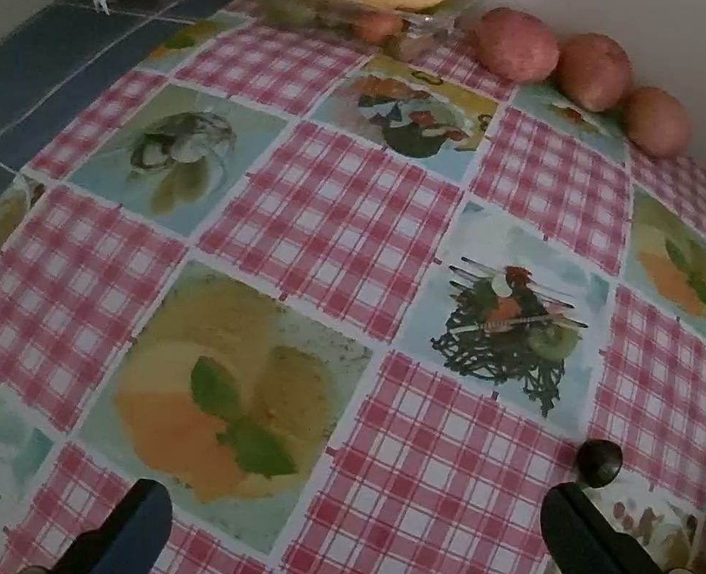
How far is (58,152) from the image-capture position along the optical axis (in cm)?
26.8

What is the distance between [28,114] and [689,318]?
555mm

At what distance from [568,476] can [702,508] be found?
12.3 cm

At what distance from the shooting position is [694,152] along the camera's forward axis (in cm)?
37.3

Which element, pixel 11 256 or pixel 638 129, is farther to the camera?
pixel 638 129

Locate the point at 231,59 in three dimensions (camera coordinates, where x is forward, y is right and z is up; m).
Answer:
(0.328, -0.098, 0.193)

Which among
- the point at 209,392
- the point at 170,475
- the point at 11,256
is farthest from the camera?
the point at 11,256

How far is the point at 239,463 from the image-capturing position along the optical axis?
0.190m

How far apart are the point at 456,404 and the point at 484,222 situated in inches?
4.78

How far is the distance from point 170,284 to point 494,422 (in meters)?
0.188

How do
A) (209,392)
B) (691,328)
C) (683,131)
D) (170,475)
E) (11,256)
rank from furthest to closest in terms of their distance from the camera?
(683,131), (691,328), (11,256), (209,392), (170,475)

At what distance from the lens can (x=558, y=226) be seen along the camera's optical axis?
0.285m

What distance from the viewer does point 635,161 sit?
345 mm

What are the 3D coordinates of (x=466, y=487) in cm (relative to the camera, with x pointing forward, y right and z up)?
(19.8, 5.6, -9.7)

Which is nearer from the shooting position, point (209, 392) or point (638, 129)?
point (209, 392)

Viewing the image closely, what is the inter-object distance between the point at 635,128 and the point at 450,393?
1.084ft

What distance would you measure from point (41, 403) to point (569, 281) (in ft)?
1.048

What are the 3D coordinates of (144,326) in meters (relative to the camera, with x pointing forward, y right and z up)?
(0.216, -0.109, -0.018)

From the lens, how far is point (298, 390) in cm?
21.1

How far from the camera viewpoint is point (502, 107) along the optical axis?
34.0cm

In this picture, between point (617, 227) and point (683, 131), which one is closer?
point (617, 227)

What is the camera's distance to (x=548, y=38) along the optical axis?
12.98 inches

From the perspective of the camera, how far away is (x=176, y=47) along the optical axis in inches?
13.21
